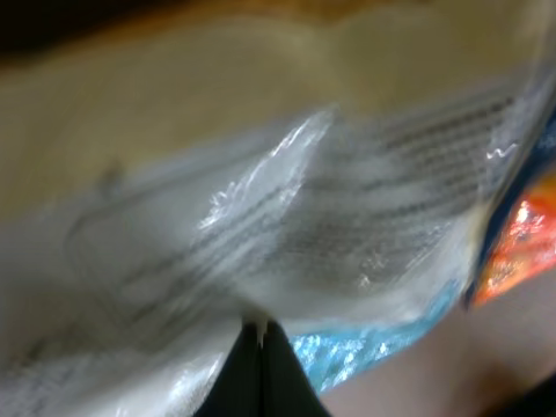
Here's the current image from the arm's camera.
the point at column 434, row 365 depth estimate: 22.4 cm
camera range to the point at column 339, row 387: 18.1 cm
farther item, the point at column 232, row 386 vs the point at column 416, row 377: the point at column 416, row 377
camera-to-point at column 462, row 336 distance: 22.4 cm
measured depth of the point at column 429, row 335: 20.1 cm
point-to-point distance the point at column 416, row 377–the point at column 232, row 386: 19.1 cm
the point at column 549, row 269 z-depth: 24.0 cm
3D distance between the point at column 549, row 269 and the point at column 339, row 387: 16.0 cm
